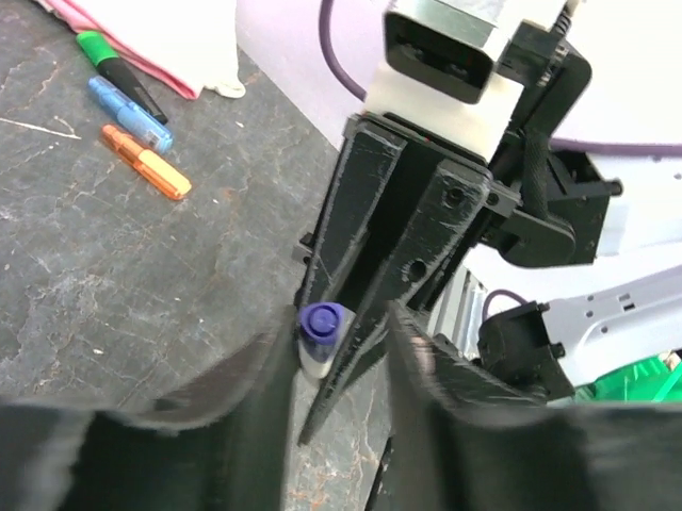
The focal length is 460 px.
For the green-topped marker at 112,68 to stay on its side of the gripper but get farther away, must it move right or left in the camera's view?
left
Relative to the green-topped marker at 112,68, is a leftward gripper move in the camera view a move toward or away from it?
toward
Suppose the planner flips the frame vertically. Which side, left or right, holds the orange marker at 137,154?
left
